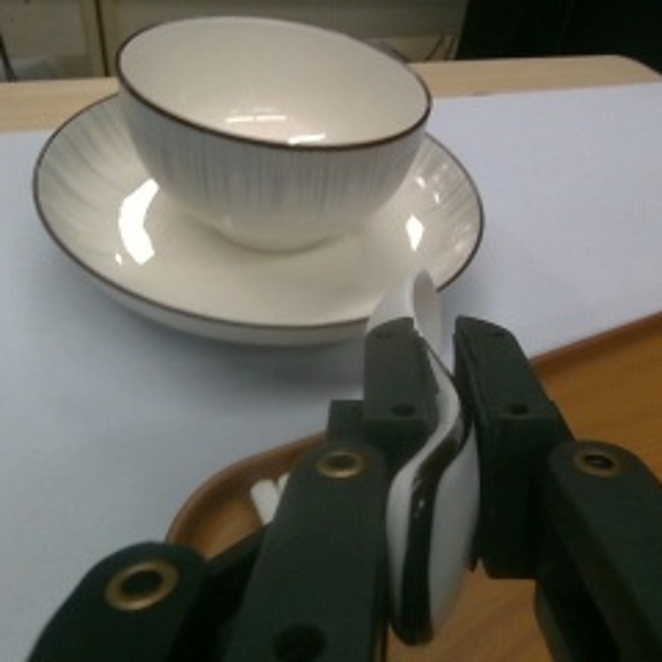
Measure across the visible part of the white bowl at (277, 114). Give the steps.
Actual size ≈ 9.8 cm
Opposite edges: (128, 116), (416, 152)
Size in the image = √((416 − 128)² + (152 − 116)²) = 290 px
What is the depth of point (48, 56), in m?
1.248
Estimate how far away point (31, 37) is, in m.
1.210
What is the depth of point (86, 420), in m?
0.188
